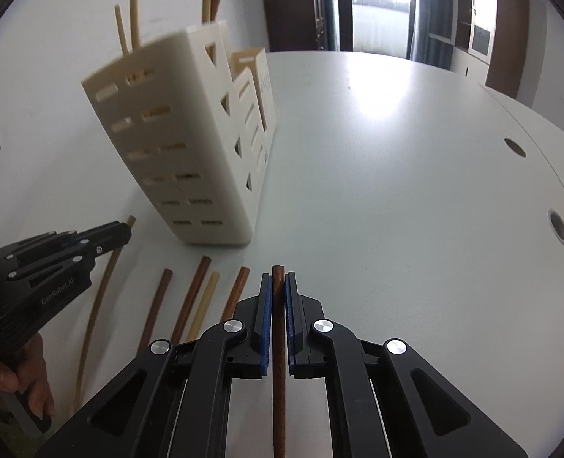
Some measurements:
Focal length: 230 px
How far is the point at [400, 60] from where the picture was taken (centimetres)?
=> I'd say 51.1 centimetres.
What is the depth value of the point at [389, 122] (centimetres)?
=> It's 28.8 centimetres away.
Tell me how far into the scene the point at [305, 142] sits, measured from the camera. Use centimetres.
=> The point at [305, 142] sits about 27.2 centimetres away.
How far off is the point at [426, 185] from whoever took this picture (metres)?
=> The depth is 0.212 metres.
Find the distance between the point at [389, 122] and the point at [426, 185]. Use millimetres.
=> Around 132 millimetres.
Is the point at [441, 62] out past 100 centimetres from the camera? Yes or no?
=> Yes.
